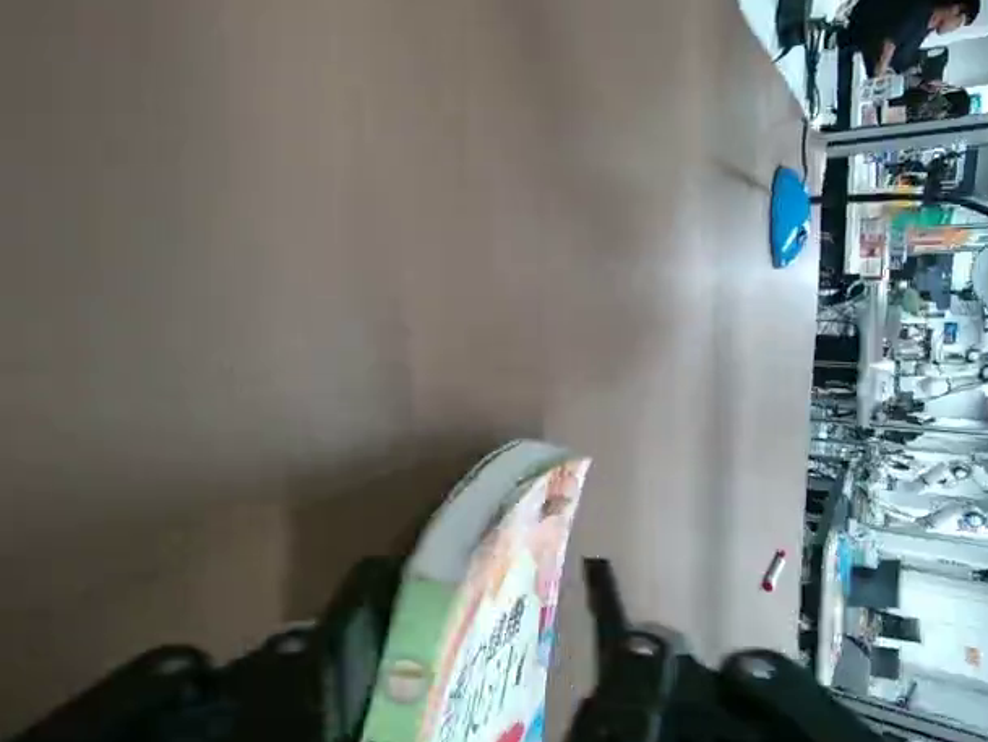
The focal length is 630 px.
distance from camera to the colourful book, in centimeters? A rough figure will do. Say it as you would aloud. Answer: Sixteen centimetres
